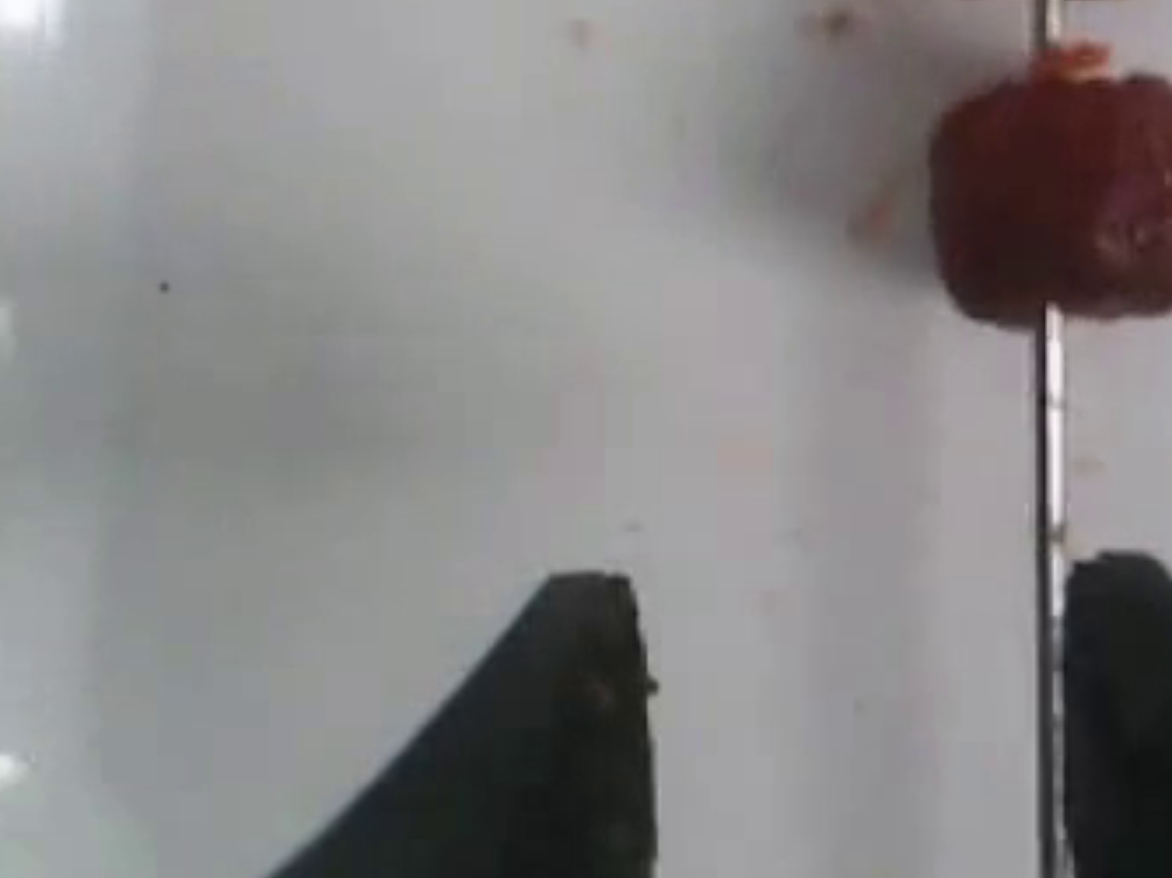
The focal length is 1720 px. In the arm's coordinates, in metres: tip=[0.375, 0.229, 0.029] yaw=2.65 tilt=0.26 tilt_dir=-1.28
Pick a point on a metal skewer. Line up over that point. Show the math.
Metal skewer: at (1051, 369)
Spot straight below the gripper: (918, 490)
Offset right in the image: about 0.012 m
Offset up in the image: about 0.014 m
Image right, in the arm's axes = (cos(yaw), sin(yaw)) = (cos(2.65), sin(2.65)) = (-0.882, 0.472)
Image up, in the arm's axes = (-sin(yaw), cos(yaw)) = (-0.472, -0.882)
Move = offset right * image right + offset up * image up = 0.012 * (-0.882, 0.472) + 0.014 * (-0.472, -0.882) = (-0.017, -0.007) m
Goal = tip + move = (0.375, 0.229) + (-0.017, -0.007) = (0.358, 0.222) m
Length of the move = sqrt((-0.017)^2 + (-0.007)^2) = 0.018 m
Lined up already (within 0.02 m)? 0.018 < 0.02, so yes
